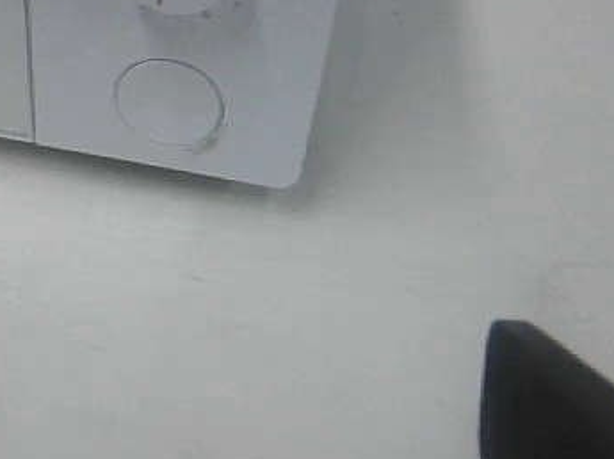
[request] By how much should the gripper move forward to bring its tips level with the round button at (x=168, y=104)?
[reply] 174 millimetres
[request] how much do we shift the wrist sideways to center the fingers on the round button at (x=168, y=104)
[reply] 18 millimetres left
